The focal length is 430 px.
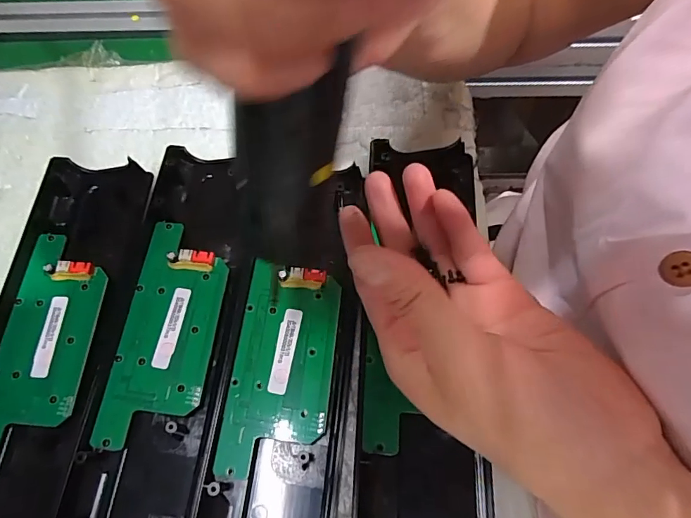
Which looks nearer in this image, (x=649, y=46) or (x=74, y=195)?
(x=649, y=46)

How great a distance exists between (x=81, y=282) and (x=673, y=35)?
0.983 feet

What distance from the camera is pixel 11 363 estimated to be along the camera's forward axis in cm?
22.7

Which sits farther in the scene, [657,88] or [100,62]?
[100,62]

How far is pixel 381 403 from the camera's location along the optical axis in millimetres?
229

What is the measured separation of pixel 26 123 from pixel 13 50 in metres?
0.105

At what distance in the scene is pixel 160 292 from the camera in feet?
0.826

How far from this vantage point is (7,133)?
30.8 centimetres

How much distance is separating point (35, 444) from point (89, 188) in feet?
0.553

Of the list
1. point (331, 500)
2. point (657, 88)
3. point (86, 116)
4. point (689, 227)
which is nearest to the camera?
point (689, 227)

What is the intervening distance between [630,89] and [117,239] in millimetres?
277

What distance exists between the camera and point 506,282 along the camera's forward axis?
19.4cm

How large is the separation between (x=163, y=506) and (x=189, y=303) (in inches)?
4.33

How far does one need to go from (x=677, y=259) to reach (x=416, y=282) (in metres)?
0.078

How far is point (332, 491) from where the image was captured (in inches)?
8.59

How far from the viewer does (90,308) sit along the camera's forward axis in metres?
0.244

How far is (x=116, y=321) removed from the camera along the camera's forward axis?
24.2 centimetres

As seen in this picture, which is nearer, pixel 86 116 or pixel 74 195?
pixel 74 195

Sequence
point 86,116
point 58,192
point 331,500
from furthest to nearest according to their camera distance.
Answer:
point 86,116 → point 58,192 → point 331,500

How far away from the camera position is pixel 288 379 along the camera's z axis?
23.3 cm

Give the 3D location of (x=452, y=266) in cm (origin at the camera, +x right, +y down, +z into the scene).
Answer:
(4.7, 0.4, 20.3)

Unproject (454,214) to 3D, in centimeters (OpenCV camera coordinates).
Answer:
(4.8, -1.9, 20.5)

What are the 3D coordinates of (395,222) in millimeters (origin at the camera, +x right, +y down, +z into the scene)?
(23, -17, 214)
